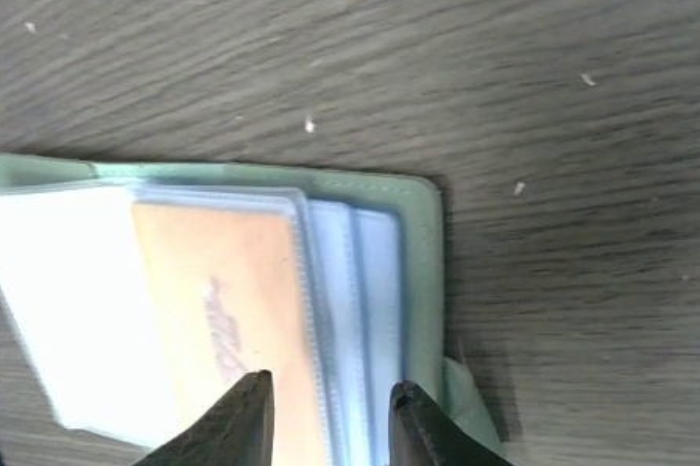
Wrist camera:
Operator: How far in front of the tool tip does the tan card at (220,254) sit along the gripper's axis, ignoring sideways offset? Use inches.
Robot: It's 1.5 inches.
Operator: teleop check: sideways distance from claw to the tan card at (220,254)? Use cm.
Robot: Estimate: 2.7 centimeters left.
